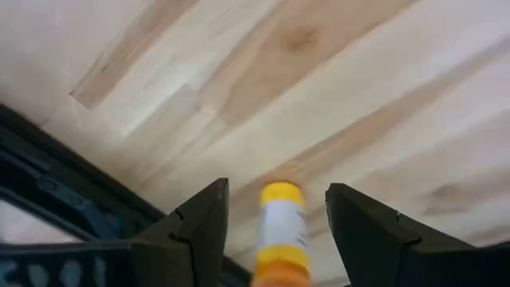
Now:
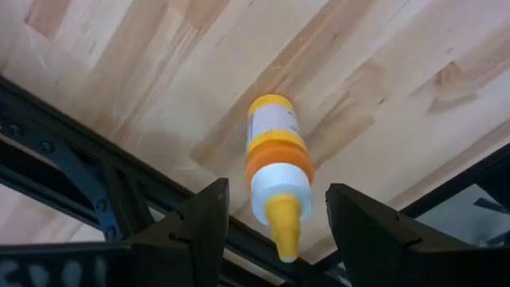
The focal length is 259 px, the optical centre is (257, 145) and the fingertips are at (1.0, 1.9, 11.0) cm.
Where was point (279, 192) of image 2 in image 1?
out of view
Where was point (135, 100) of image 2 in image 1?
[158, 166]
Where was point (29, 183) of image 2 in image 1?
[61, 221]
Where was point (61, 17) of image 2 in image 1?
[104, 95]
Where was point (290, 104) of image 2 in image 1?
[300, 195]
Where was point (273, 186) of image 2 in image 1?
out of view
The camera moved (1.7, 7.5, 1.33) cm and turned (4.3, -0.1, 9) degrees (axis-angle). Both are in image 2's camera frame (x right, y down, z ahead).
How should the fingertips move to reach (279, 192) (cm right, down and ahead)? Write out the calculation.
Match in image 1: out of view, so can't triangulate
Estimated depth ≈ 10.6 cm
Right of the camera = (x - centre x) · depth / focal length = (279 - 257) · 10.6 / 259 = 0.9 cm
Down from the camera = (y - centre y) · depth / focal length = (192 - 145) · 10.6 / 259 = 1.9 cm
Offset = (right, down, depth) - fingertips = (0.9, 1.9, 10.6) - (1.0, 1.9, 11.0) = (-0.1, 0.0, -0.4) cm
Would closing now pinch that exact spot? yes
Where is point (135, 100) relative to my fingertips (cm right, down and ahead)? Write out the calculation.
Match in image 1: (158, 166)
Lens distortion: small
Corrected for the turn = (158, 166) rotated by (-4.3, 0.1, -9) degrees = (163, 201)
Parallax in y = 201 - 100 = 101 px
Pixels from centre = 201 - 145 = 56 px
Depth = (focal length · move down - pixels from centre · move ahead) / parallax = (259 · 7.5 - 56 · 1.33) / 101 = (1942.5 - 74.48) / 101 = 1868.02 / 101 = 18.5 cm
Right of the camera = (x - centre x) · depth / focal length = (135 - 257) · 18.5 / 259 = -8.7 cm
Down from the camera = (y - centre y) · depth / focal length = (100 - 145) · 18.5 / 259 = -3.2 cm
Offset = (right, down, depth) - fingertips = (-8.7, -3.2, 18.5) - (1.0, 1.9, 11.0) = (-9.7, -5.1, 7.5) cm
Would closing now pinch that exact spot? no
